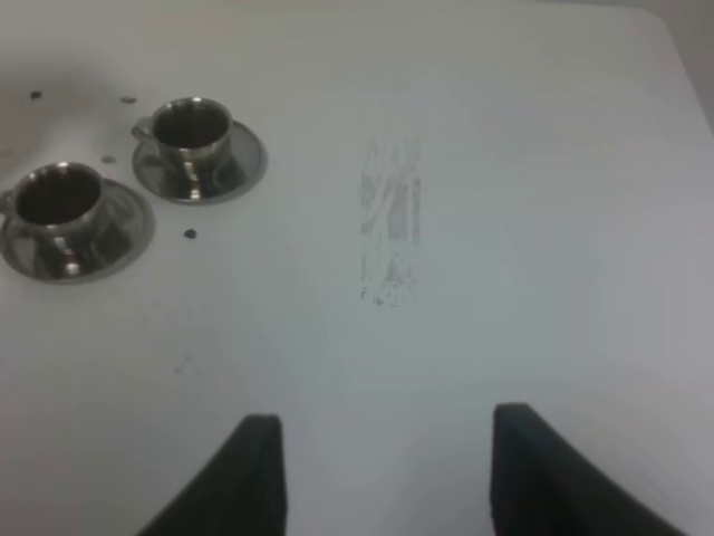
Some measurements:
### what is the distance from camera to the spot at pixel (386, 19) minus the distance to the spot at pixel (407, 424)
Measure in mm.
~267 millimeters

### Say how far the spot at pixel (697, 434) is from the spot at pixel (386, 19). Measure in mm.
~610 millimeters

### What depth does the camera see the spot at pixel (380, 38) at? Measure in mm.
~629 millimeters

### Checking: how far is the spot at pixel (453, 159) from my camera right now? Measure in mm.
~526 millimeters

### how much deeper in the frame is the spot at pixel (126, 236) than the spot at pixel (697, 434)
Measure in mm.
~352 millimeters

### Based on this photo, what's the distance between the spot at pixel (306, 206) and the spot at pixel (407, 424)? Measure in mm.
~184 millimeters

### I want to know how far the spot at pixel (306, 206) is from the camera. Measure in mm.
~488 millimeters

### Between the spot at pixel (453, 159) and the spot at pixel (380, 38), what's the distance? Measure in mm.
~173 millimeters

